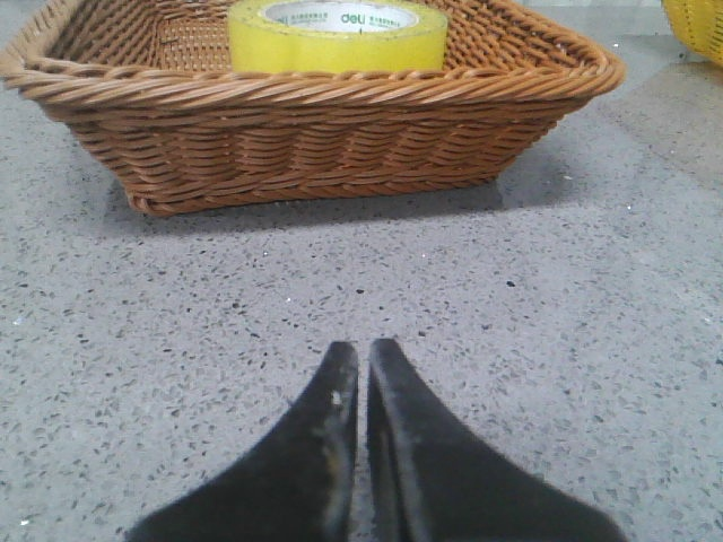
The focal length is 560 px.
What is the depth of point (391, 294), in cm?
20.8
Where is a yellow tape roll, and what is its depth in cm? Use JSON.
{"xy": [334, 36], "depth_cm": 24.0}
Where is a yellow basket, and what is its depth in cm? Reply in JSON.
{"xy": [696, 19], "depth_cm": 44.7}
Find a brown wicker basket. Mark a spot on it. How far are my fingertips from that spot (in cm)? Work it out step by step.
Where the fingertips would meet: pixel (360, 406), depth ≈ 11.6 cm
Brown wicker basket: pixel (197, 136), depth ≈ 19.0 cm
Forward = object depth - fingertip depth = 19.0 - 11.6 = 7.4 cm
Right of the fingertips ≈ -5.6 cm
Down from the fingertips ≈ -7.1 cm
Distance = √(forward² + right² + down²) = √(7.4² + (-5.6)² + (-7.1)²) = 11.7 cm
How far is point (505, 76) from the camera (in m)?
0.206
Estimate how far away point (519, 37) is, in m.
0.299
